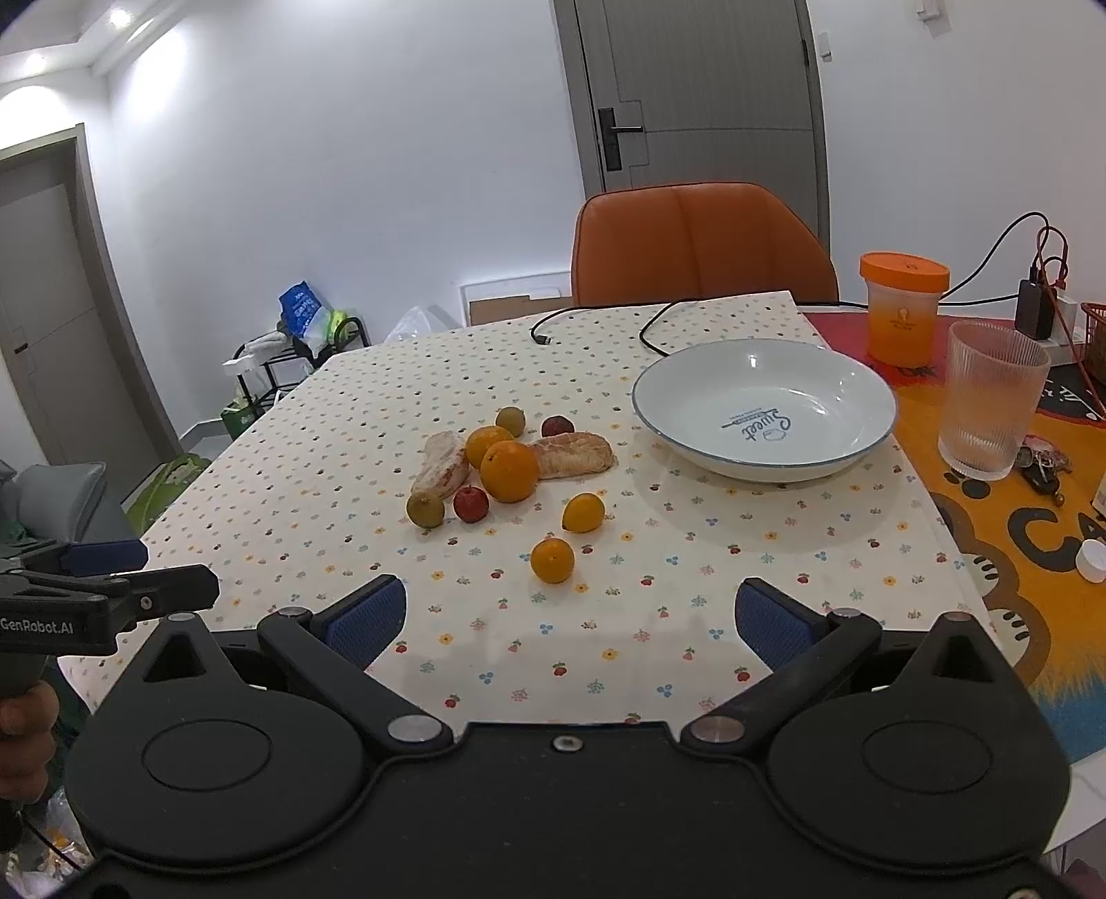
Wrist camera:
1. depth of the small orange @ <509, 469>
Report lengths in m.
0.339
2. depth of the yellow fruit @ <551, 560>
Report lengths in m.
0.279
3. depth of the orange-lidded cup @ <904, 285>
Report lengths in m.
0.396
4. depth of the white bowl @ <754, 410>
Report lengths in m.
0.401
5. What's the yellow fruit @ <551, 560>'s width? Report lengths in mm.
24
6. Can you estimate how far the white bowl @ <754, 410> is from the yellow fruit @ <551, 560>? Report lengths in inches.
8.8
